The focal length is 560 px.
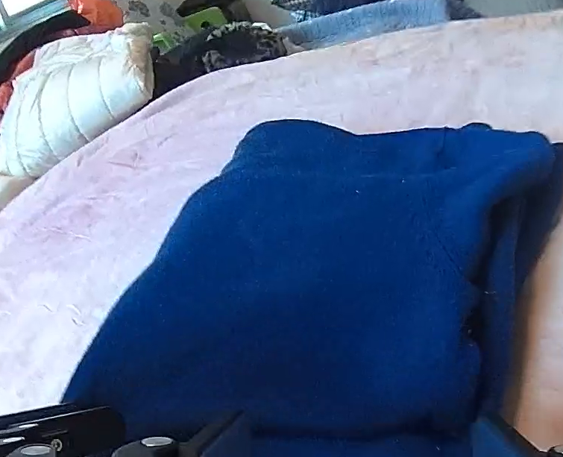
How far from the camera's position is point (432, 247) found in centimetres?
21.6

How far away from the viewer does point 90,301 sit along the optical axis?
382mm

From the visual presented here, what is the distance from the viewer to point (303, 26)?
3.467 feet

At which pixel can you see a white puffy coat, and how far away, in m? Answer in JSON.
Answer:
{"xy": [75, 97], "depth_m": 0.825}

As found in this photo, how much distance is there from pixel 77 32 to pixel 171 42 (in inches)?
48.95

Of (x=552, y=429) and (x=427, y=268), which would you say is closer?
(x=552, y=429)

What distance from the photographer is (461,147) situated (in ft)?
1.046

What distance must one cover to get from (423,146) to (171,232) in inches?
6.36

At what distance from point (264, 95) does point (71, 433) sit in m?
0.534

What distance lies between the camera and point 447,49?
0.591 meters

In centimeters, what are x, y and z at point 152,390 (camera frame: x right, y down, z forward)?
(-5.9, 7.0, 23.5)

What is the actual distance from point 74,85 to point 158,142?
304 millimetres

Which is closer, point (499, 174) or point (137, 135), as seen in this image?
point (499, 174)

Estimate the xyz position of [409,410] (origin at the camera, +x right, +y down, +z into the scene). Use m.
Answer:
(0.041, 0.059, 0.171)

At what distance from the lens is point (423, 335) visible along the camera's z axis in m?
0.186

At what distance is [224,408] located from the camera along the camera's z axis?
8.28 inches

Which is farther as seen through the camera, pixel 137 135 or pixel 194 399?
pixel 137 135

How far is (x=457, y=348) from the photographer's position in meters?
0.176
